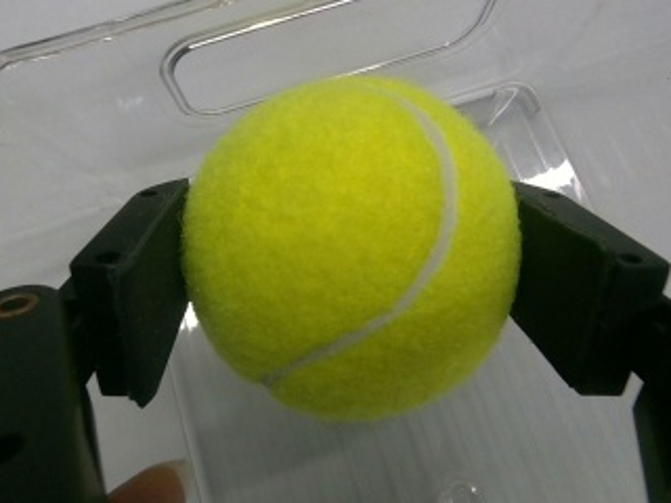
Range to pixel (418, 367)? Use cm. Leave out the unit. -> 8.3
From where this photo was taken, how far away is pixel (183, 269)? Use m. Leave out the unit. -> 0.097
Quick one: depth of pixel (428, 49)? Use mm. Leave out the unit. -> 171
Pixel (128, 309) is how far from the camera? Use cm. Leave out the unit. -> 7.4
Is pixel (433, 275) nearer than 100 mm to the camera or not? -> Yes.
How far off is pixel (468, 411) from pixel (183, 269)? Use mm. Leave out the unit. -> 95
